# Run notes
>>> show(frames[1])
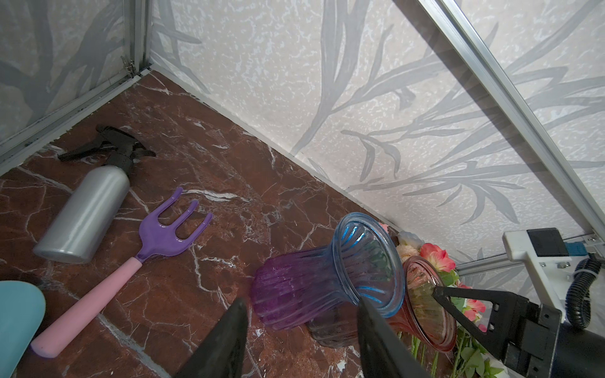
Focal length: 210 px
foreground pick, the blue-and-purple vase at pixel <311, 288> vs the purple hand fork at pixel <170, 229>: the blue-and-purple vase
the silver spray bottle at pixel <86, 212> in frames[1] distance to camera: 0.248 m
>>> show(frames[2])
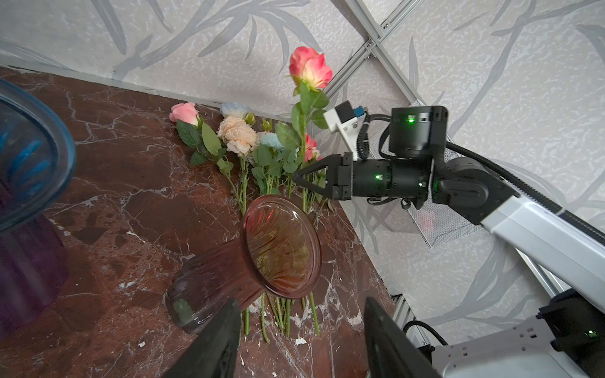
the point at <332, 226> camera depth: 0.675 m
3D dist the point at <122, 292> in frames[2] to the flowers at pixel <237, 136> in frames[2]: 0.321 m
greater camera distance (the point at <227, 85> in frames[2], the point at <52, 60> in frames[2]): the point at <227, 85> in frames[2]
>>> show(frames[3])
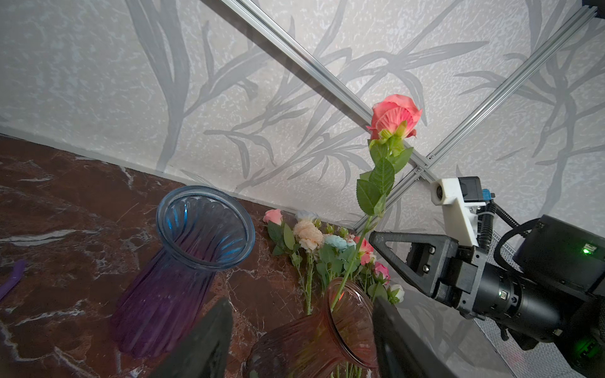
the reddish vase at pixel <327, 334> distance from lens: 0.246 m
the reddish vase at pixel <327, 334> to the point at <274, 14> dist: 0.510 m
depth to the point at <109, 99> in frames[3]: 0.414 m
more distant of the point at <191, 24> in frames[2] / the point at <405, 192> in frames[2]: the point at <191, 24> in frames[2]
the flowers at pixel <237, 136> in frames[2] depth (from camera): 0.475 m
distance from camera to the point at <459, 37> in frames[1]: 0.334 m
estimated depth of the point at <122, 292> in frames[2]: 0.273 m
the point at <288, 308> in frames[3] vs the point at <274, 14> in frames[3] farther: the point at <288, 308> in frames[3]
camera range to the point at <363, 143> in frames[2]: 0.333 m
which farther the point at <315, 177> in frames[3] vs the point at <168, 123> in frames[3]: the point at <315, 177> in frames[3]
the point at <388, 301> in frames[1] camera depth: 0.218 m
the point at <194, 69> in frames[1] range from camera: 0.467 m
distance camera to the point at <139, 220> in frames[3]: 0.406 m
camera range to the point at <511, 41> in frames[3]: 0.611 m
